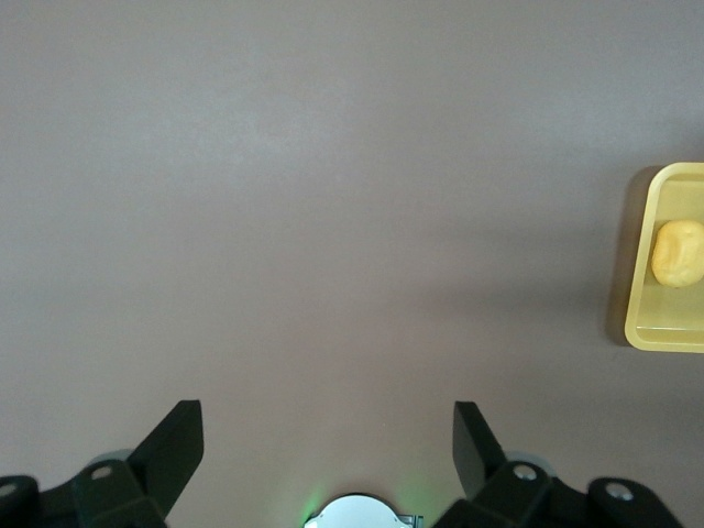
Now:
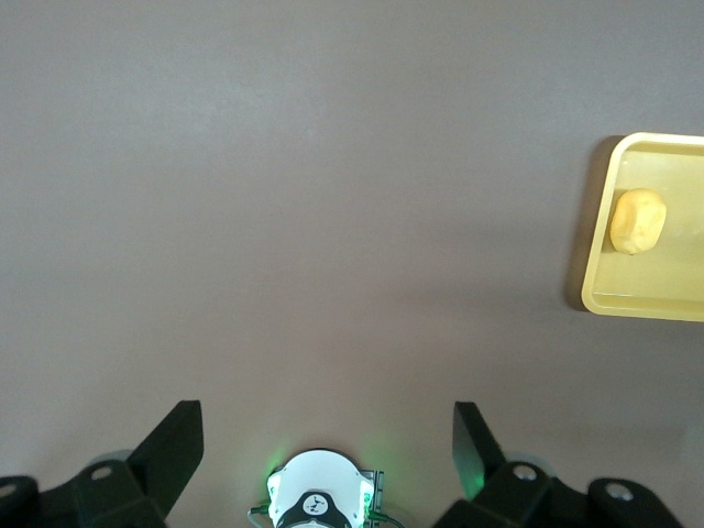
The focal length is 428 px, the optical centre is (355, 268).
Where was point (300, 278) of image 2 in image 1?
[332, 321]
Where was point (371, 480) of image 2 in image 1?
[410, 525]
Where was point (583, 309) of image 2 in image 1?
[626, 344]
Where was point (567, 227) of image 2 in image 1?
[605, 260]
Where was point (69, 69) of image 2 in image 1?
[105, 127]
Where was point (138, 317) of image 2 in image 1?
[171, 363]
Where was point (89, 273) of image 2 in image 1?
[124, 321]
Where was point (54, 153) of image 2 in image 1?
[90, 206]
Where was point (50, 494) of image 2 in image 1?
on the gripper
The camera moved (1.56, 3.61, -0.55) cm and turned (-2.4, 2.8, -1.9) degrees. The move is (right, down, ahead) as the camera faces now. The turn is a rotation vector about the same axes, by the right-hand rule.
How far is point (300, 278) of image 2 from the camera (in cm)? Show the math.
In image 1: (332, 321)
Lens distortion: small
With the camera's turn undone = (332, 321) rotated by (2.4, -2.8, 1.9) degrees = (310, 302)
Parallax in y = 302 - 278 = 24 px
Pixels from centre = 302 - 268 = 34 px
Depth = (focal length · move down - pixels from centre · move ahead) / parallax = (428 · 3.61 - 34 · (-0.55)) / 24 = (1545.08 - (-18.7)) / 24 = 1563.78 / 24 = 65.2 cm
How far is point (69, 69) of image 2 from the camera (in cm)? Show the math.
In image 1: (105, 127)
Lens distortion: small
With the camera's turn undone = (105, 127) rotated by (2.4, -2.8, 1.9) degrees = (77, 93)
Parallax in y = 93 - 69 = 24 px
Pixels from centre = 93 - 268 = -175 px
Depth = (focal length · move down - pixels from centre · move ahead) / parallax = (428 · 3.61 - (-175) · (-0.55)) / 24 = (1545.08 - 96.25) / 24 = 1448.83 / 24 = 60.4 cm
